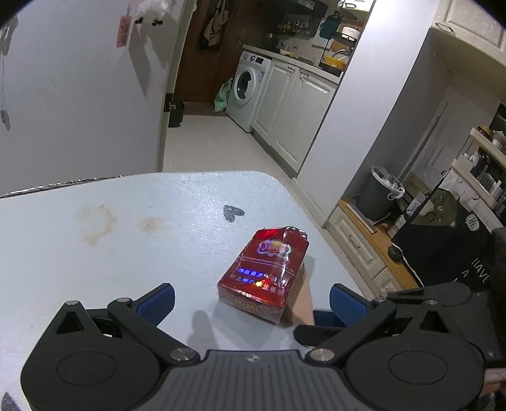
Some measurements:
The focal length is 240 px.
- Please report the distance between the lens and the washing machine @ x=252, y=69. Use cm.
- 200.8 cm
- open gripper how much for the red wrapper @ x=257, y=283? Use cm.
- 5.2 cm
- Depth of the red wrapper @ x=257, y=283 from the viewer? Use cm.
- 18.3 cm
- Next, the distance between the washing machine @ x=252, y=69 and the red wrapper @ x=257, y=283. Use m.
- 2.489 m
